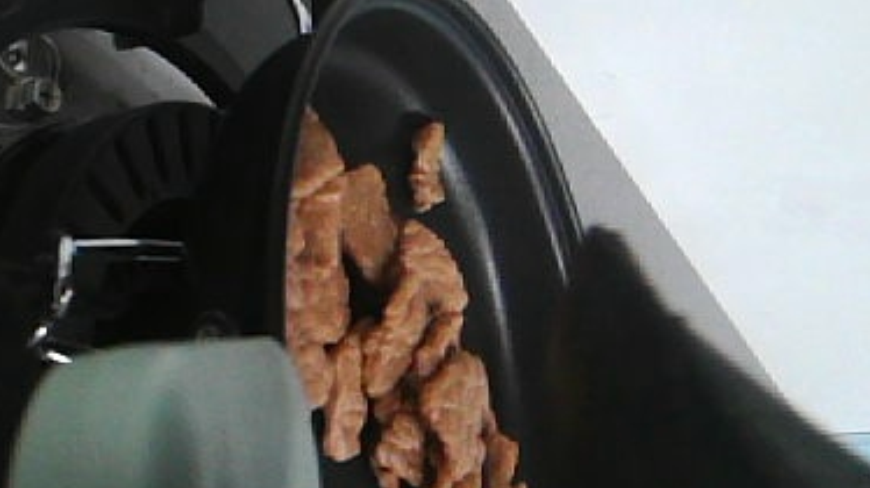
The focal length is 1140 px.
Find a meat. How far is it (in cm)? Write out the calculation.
Position in the image: (424, 177)
Edge pixels: (425, 124), (428, 208)
Apparent size = √((428 - 425)² + (208 - 124)²) = 84 px
Real size ≈ 2.0 cm
Depth = focal length × real size / apparent size = 1140 × 2.0 / 84 = 27.1 cm
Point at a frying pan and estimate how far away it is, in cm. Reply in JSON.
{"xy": [398, 56], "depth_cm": 26.0}
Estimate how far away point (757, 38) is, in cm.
57.1
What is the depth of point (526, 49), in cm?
57.9
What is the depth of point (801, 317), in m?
0.875
